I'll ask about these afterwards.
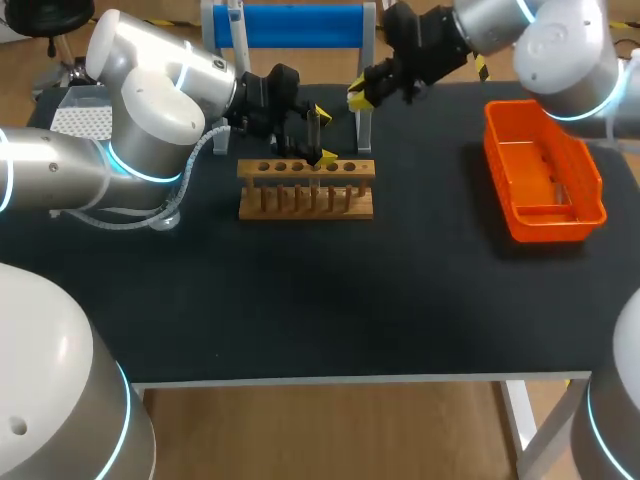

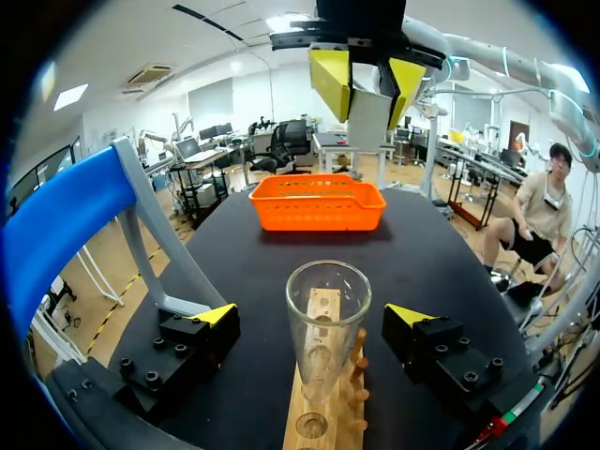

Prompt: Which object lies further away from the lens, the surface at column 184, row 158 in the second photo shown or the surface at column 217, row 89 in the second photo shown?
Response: the surface at column 217, row 89 in the second photo shown

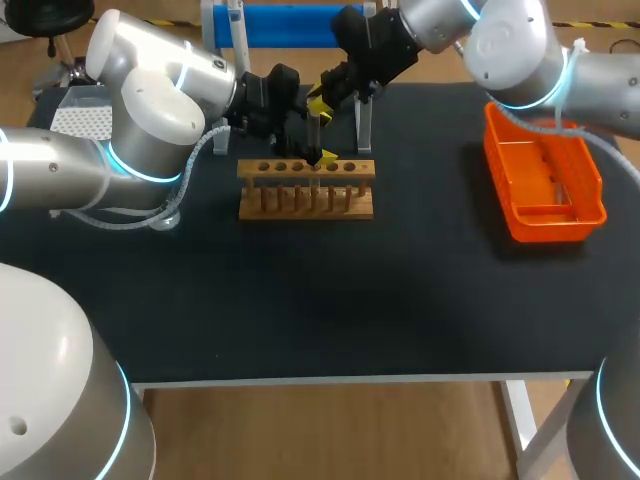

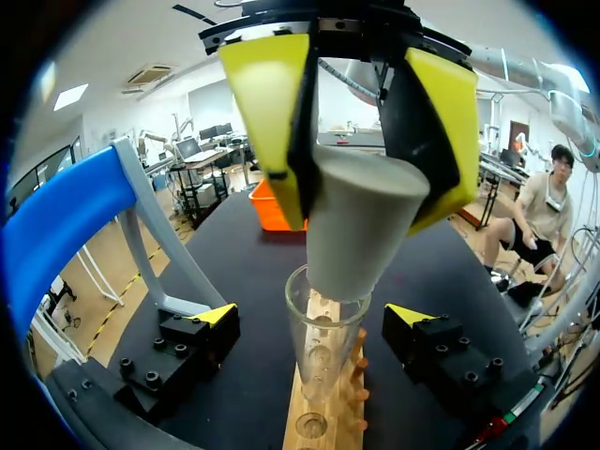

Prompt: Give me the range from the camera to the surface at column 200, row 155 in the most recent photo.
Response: 1.80 m

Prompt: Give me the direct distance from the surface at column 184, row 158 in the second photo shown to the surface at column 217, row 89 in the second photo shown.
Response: 4.14 m

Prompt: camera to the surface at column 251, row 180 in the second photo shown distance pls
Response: 3.09 m

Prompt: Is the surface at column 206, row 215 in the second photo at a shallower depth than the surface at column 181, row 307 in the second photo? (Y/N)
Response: N

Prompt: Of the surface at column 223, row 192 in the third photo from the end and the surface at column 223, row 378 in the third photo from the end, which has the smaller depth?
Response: the surface at column 223, row 378 in the third photo from the end

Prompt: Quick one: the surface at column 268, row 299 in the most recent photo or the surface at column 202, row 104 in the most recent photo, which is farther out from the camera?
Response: the surface at column 202, row 104 in the most recent photo

